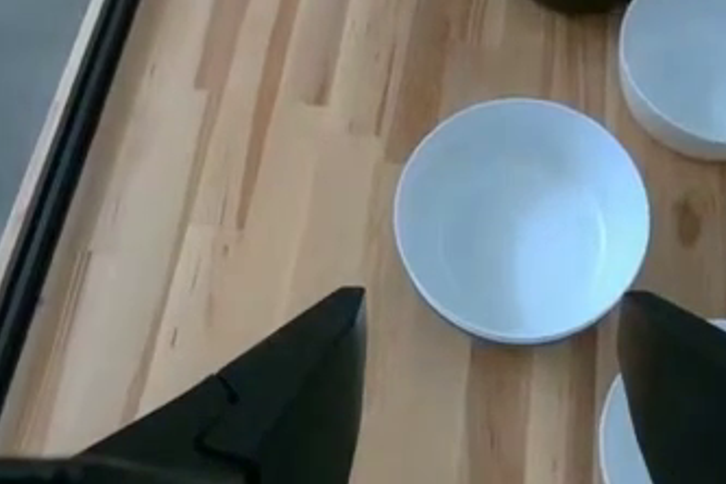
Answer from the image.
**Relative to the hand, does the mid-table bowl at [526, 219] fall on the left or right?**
Right.

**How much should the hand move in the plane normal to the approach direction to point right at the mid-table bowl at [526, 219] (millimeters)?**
Right 49 millimetres, down 129 millimetres.

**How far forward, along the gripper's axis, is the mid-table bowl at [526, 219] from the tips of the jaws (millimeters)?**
About 374 millimetres.

